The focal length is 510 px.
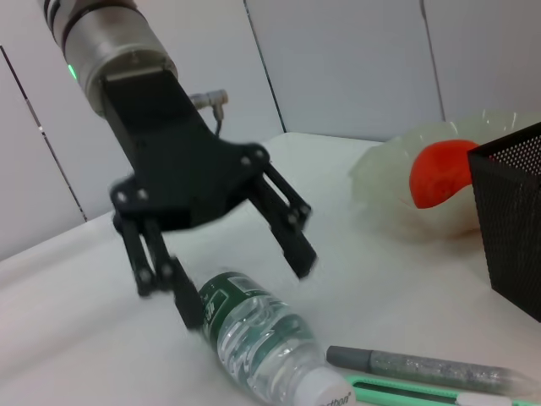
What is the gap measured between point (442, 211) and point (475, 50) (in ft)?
0.833

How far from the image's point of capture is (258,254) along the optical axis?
1.806 feet

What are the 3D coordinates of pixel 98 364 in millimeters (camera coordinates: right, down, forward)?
(-154, 139, 448)

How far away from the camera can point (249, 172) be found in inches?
11.45

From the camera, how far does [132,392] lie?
0.397 metres

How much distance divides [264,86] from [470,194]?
63.7cm

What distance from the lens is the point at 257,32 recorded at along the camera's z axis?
3.077ft

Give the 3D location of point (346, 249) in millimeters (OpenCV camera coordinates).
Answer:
(68, 45, 499)

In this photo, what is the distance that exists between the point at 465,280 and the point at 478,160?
112mm

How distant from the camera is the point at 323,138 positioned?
34.99 inches

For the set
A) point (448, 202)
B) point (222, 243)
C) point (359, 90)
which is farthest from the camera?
point (359, 90)

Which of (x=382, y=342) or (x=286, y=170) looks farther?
(x=286, y=170)

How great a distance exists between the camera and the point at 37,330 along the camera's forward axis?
54.5 centimetres

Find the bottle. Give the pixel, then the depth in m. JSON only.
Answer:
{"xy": [263, 339], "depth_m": 0.312}

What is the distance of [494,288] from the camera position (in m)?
0.375

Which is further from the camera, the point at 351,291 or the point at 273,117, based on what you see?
the point at 273,117

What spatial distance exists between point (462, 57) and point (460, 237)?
9.63 inches

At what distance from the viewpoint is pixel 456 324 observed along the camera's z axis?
13.99 inches
